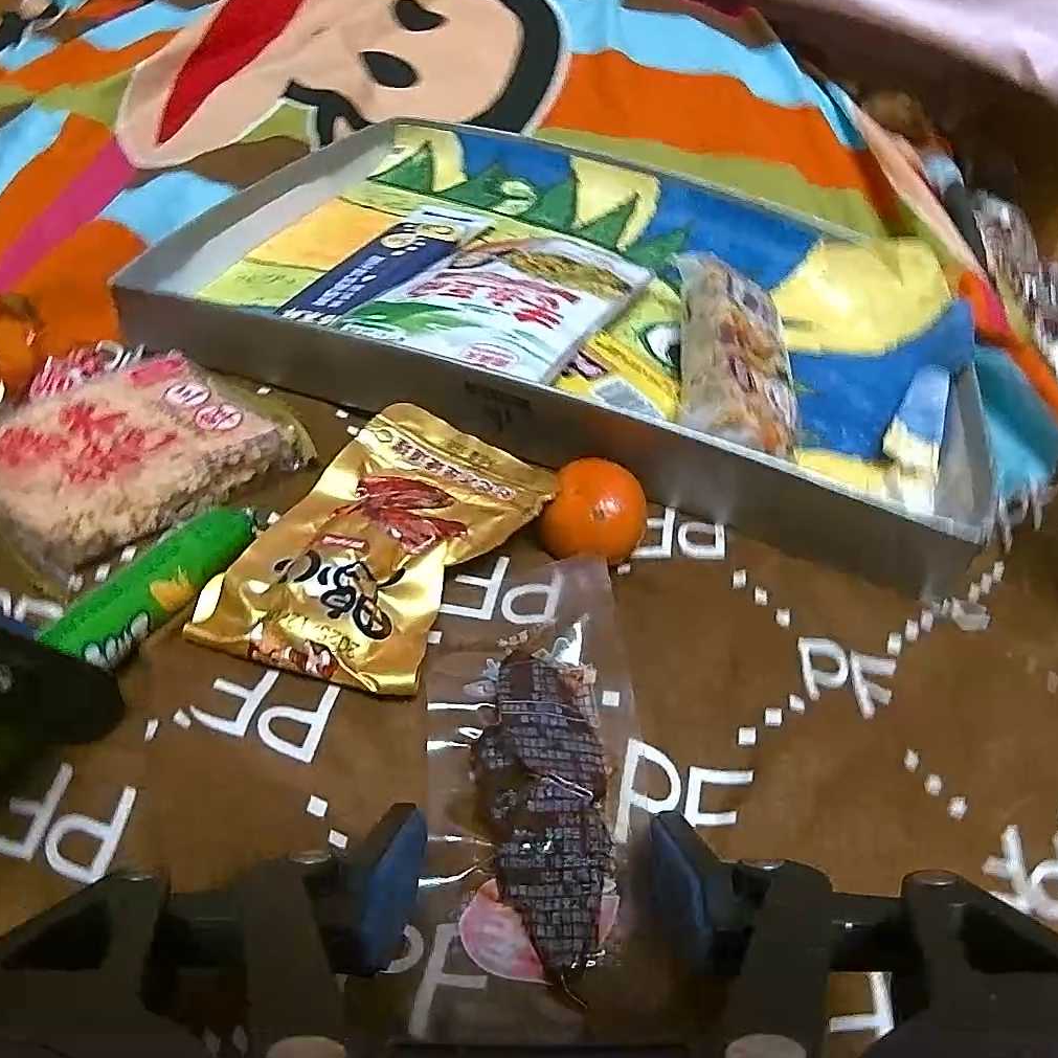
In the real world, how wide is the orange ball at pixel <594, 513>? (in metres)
0.03
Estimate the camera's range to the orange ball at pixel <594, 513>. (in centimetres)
22
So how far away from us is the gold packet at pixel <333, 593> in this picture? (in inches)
7
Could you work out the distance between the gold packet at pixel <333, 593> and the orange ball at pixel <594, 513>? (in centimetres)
8
